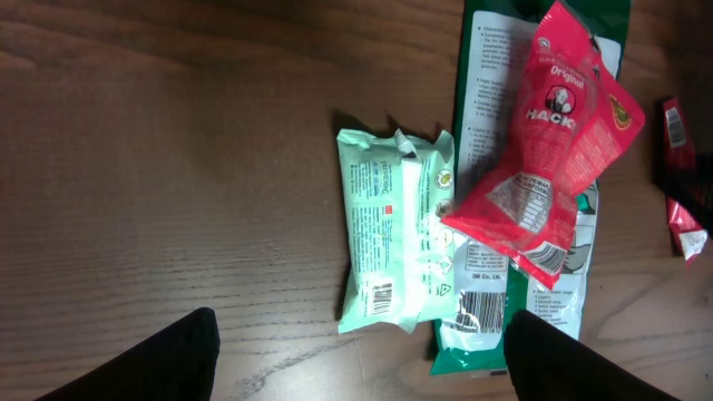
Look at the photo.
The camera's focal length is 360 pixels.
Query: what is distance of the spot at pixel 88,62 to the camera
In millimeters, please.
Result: 193 mm
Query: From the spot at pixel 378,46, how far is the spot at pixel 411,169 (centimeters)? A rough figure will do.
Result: 9 cm
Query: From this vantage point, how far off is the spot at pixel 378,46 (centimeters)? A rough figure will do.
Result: 24 cm
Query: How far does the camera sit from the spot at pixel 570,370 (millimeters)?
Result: 67 mm
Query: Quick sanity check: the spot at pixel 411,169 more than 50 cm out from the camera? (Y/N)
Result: N
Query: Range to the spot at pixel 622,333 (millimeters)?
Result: 332 mm
